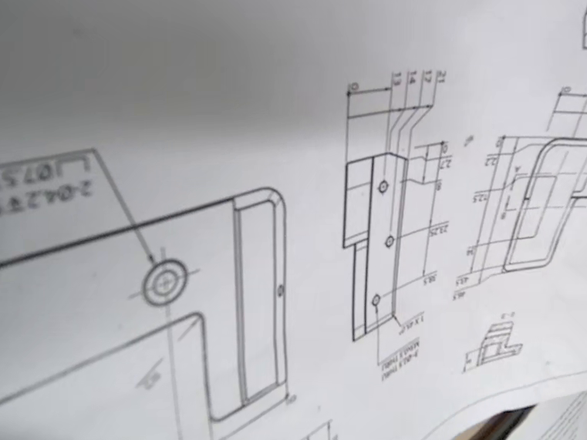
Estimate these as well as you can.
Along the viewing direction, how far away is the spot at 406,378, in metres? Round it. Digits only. 0.15
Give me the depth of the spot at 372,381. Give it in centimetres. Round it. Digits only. 14
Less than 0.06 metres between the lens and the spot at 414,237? no
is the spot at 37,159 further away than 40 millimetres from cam yes
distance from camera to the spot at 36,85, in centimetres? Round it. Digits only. 7
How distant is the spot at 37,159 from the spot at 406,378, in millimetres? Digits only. 116
